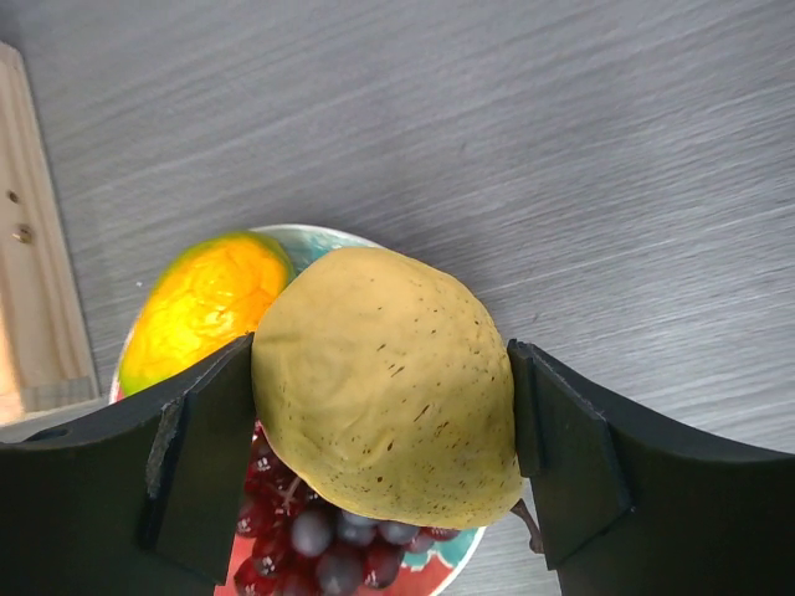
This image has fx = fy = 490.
The vector from the fruit at (385,396) to the plate at (426,574) has a length of 171 mm.
The plate appears at a camera distance of 238 mm.
The real-world width of the fruit at (385,396) is close to 66 mm.
Relative to the camera, the fruit at (385,396) sits at a depth of 112 mm.
